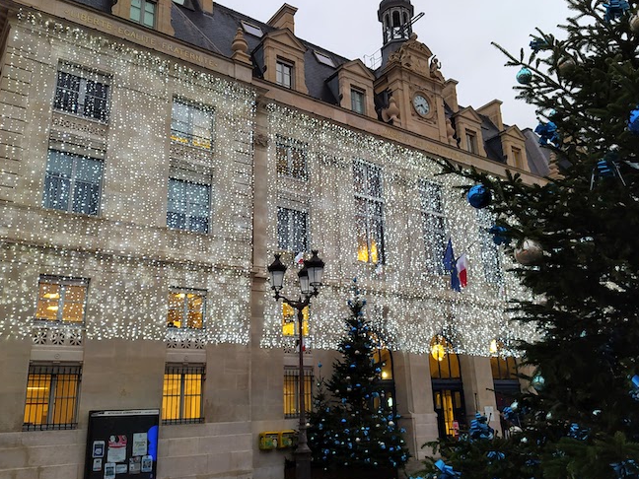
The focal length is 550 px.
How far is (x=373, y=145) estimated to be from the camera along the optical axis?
26.0 meters

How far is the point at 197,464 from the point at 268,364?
4227 mm

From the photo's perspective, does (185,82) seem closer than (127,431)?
No

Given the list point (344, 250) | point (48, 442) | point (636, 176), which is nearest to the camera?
point (636, 176)

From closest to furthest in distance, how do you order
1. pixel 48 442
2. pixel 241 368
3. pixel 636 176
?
1. pixel 636 176
2. pixel 48 442
3. pixel 241 368

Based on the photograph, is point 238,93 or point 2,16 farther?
point 238,93

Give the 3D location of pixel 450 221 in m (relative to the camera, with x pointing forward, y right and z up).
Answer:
(27.66, 6.65, 0.93)

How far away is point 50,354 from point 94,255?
122 inches

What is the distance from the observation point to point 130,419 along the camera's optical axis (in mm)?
16150

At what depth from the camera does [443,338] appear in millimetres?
25895

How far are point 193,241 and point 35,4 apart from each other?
9212mm

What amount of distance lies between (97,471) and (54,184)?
8602 mm

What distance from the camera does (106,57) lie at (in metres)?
19.1

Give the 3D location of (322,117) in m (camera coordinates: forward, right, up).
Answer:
(24.51, 0.17, 5.48)

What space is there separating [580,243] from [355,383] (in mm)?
16145

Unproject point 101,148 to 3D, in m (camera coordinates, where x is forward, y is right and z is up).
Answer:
(18.42, -7.25, 3.04)

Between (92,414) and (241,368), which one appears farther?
(241,368)

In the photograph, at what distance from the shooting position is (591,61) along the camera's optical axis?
633cm

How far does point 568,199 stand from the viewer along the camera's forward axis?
565cm

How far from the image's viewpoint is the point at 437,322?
2560 centimetres

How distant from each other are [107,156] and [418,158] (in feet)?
49.4

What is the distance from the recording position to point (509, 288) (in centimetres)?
2935

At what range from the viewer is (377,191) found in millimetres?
25733
